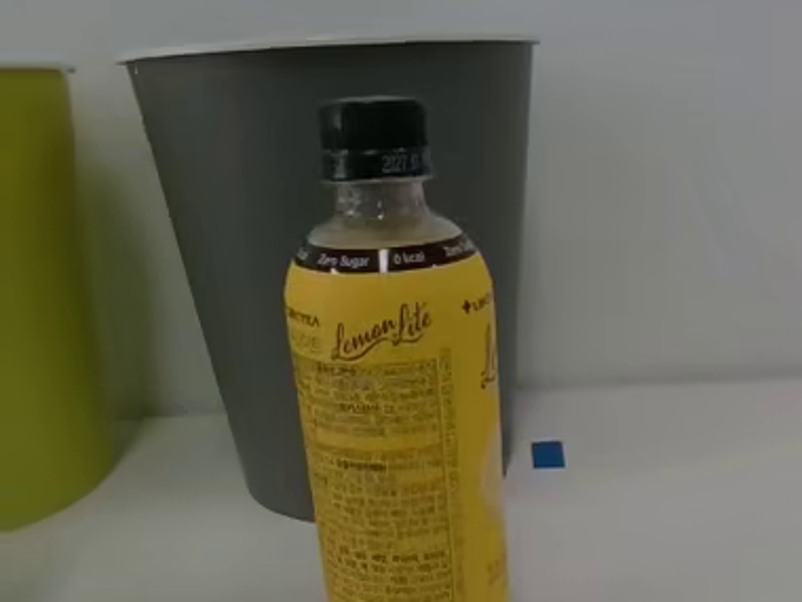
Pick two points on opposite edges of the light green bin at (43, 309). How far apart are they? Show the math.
Actual size ≈ 23.0 cm
Opposite edges: (62, 68), (62, 510)
Size in pixels = 510 - 68 = 442 px
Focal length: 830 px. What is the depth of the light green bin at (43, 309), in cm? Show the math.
Depth = focal length · actual size / size in pixels = 830 · 23.0 / 442 = 43.2 cm
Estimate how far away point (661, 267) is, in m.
0.56
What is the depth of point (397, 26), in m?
0.48
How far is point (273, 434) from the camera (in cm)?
41.3
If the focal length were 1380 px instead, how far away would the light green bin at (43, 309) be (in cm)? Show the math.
Depth = focal length · actual size / size in pixels = 1380 · 23.0 / 442 = 71.8 cm
